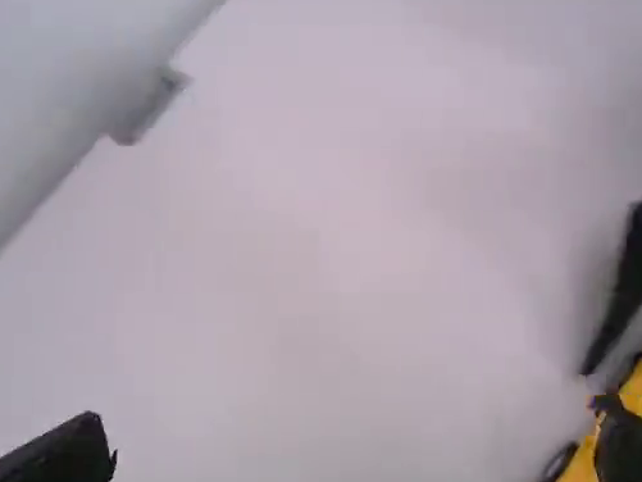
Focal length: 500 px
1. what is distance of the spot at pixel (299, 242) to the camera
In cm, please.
29.6cm
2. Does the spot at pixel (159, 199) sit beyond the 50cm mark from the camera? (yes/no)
no
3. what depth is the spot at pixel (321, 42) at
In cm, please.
35.3cm
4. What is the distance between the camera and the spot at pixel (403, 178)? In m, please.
0.293m
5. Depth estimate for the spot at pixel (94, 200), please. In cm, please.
35.7cm
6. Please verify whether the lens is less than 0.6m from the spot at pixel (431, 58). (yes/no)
yes
